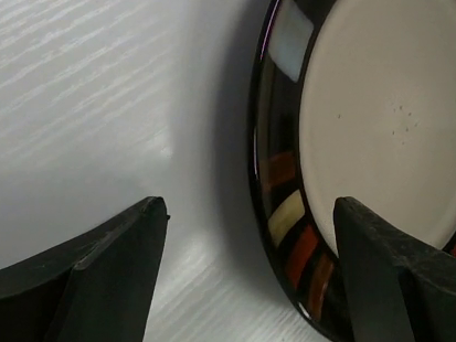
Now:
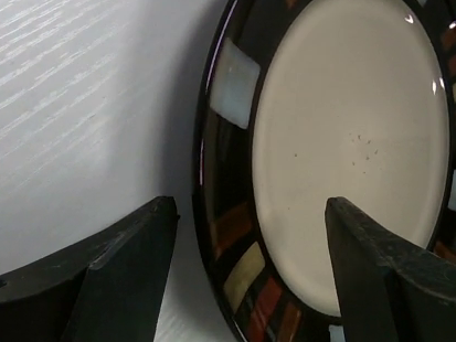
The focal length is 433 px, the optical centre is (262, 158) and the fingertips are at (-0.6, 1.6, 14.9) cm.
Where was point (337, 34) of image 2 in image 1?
[386, 5]
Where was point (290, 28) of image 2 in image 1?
out of view
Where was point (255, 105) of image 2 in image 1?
[306, 63]
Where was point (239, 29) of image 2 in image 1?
out of view
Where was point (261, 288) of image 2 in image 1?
[299, 234]
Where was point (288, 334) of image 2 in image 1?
[321, 284]
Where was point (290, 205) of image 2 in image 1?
[331, 163]
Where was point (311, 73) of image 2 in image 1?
[360, 39]
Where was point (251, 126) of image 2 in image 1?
[300, 82]
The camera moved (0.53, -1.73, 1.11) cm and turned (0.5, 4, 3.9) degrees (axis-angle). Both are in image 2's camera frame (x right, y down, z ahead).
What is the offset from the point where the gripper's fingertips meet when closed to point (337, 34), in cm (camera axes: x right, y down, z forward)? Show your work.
Match in image 1: (386, 5)
Lens distortion: small
With the camera's turn undone = (386, 5) rotated by (-0.5, -4, -3.9) degrees = (343, 5)
Shift in y = 5 - 34 = -29 px
Pixels from centre = 5 - 158 = -153 px
Depth = (focal length × move down - pixels from centre × move ahead) / shift = (433 × (-1.73) - (-153) × 1.11) / (-29) = (-749.09 - (-169.83)) / (-29) = -579.26 / (-29) = 20.0 cm
Right of the camera = (x - centre x) × depth / focal length = (337 - 262) × 20.0 / 433 = 3.5 cm
Down from the camera = (y - centre y) × depth / focal length = (34 - 158) × 20.0 / 433 = -5.7 cm
Offset = (right, down, depth) - fingertips = (3.5, -5.7, 20.0) - (-0.6, 1.6, 14.9) = (4.1, -7.3, 5.1) cm
Between the fingers? no
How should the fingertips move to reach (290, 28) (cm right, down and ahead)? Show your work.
Match in image 1: out of view, so can't triangulate
Depth ≈ 17.0 cm
Right of the camera = (x - centre x) × depth / focal length = (290 - 262) × 17.0 / 433 = 1.1 cm
Down from the camera = (y - centre y) × depth / focal length = (28 - 158) × 17.0 / 433 = -5.1 cm
Offset = (right, down, depth) - fingertips = (1.1, -5.1, 17.0) - (-0.6, 1.6, 14.9) = (1.7, -6.7, 2.1) cm
Between the fingers? no
